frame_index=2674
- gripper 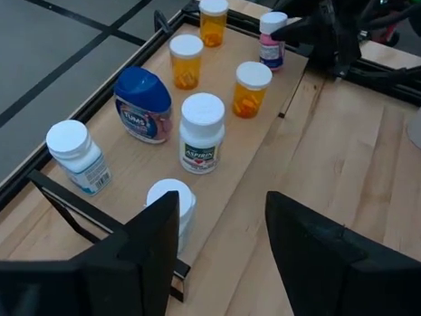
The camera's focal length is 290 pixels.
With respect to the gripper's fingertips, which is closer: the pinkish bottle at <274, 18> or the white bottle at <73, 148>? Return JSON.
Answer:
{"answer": "white bottle"}
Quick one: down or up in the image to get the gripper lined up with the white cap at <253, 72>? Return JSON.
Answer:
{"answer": "up"}
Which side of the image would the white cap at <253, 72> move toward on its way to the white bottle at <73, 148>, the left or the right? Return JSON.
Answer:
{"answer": "left"}
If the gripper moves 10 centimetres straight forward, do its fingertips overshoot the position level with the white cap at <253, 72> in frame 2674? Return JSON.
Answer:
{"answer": false}
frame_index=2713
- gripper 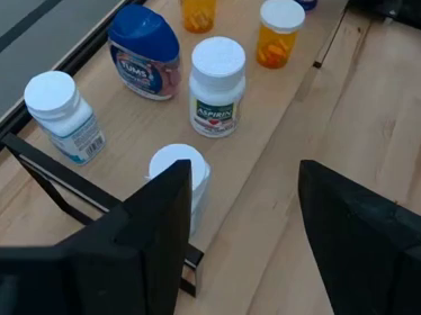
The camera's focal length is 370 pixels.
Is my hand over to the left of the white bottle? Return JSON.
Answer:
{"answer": false}
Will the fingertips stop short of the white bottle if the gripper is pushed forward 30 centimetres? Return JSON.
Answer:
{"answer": false}
